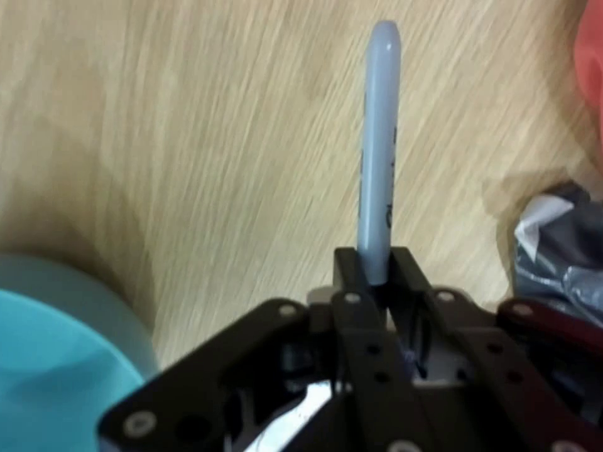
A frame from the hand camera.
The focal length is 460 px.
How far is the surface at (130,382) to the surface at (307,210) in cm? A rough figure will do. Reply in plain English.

roughly 15 centimetres

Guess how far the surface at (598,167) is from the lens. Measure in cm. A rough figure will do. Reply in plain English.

The surface at (598,167) sits about 24 centimetres away.

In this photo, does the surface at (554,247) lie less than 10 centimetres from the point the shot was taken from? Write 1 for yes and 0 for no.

0

